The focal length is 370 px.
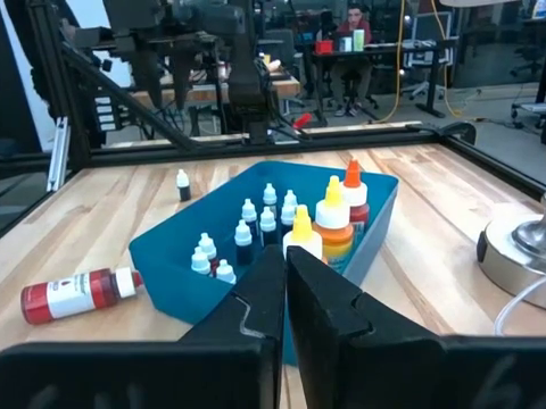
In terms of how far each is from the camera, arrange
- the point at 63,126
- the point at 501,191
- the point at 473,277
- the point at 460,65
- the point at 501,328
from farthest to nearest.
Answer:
the point at 460,65 > the point at 63,126 > the point at 501,191 > the point at 473,277 > the point at 501,328

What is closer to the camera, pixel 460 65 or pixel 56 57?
pixel 56 57

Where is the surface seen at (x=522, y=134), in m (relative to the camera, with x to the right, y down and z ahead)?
(2.156, -0.605, 3.287)

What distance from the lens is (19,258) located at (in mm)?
422

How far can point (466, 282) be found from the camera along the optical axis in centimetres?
35.8

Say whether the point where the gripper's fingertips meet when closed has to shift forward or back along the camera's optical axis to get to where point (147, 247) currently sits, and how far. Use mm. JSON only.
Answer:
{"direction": "forward", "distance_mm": 224}

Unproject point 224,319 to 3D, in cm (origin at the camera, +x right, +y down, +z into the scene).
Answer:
(-0.9, 2.0, 6.4)

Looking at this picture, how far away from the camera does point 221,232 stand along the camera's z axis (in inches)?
16.94

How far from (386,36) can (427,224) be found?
11.904 ft

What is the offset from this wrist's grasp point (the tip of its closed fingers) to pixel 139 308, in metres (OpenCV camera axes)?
(-0.129, 0.078, 0.227)

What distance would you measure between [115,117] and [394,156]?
55.5 centimetres

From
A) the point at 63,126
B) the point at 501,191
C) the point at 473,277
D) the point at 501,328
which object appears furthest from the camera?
the point at 63,126

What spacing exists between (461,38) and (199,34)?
4305mm

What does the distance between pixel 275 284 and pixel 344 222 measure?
219mm

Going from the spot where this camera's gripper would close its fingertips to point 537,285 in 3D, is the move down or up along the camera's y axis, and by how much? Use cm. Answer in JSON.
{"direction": "down", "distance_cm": 4.7}

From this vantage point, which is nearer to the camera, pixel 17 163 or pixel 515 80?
pixel 17 163

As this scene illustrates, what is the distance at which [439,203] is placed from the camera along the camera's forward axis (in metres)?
0.512

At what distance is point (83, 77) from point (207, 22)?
414 millimetres

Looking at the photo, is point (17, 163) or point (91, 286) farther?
point (17, 163)

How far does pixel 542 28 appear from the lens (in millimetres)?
3797

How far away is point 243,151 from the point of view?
725mm

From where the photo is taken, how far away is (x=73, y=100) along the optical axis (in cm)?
65.7

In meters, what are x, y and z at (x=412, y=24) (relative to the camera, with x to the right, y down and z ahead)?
(1.331, -1.729, 3.597)

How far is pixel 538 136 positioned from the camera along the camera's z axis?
3.199 meters

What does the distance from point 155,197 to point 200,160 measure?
0.166m

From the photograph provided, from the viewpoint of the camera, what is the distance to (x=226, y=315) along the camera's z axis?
0.066 metres

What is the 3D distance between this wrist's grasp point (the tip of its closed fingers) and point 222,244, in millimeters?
328
